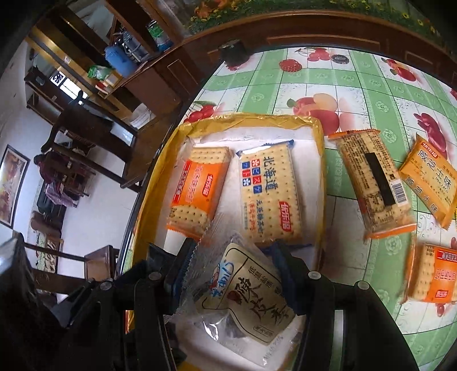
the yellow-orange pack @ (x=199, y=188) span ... 11 centimetres.
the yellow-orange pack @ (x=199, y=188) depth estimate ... 19 centimetres.
